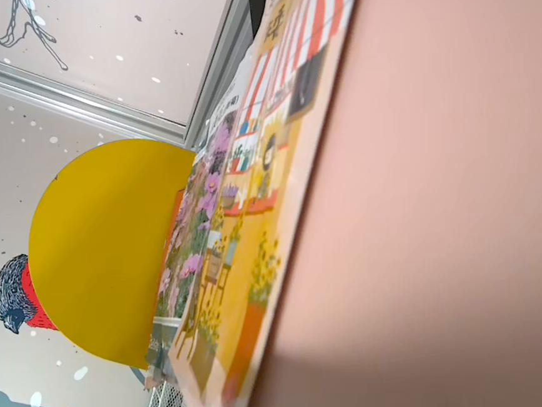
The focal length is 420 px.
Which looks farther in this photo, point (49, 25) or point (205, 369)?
point (49, 25)

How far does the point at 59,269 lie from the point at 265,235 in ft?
0.993

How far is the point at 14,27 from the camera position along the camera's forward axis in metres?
0.571

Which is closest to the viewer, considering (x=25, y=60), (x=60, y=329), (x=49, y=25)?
(x=60, y=329)

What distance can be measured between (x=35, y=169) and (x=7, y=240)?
122mm

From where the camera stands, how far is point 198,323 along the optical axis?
0.504 ft

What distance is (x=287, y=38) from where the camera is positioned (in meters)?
0.144

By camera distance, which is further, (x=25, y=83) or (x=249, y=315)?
(x=25, y=83)

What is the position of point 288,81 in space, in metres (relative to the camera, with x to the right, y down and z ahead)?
(0.004, -0.033, 0.126)

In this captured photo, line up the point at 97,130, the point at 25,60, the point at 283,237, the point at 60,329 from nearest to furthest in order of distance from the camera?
the point at 283,237, the point at 60,329, the point at 25,60, the point at 97,130

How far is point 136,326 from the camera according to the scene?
35.4 centimetres

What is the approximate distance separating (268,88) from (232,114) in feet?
0.207

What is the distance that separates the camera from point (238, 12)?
43.0 centimetres

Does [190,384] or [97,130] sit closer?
[190,384]

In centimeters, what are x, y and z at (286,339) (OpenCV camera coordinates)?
(0.3, 2.7, 9.0)

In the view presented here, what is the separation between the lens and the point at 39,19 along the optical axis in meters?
0.555

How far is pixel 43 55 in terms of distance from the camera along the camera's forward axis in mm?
622

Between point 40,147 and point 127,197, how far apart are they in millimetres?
410

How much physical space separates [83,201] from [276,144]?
303 mm

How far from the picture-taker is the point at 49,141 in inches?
27.20

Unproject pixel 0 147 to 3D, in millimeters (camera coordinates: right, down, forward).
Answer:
(-462, -89, 662)

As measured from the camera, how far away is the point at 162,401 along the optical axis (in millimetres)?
617

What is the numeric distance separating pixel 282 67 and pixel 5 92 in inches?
28.54
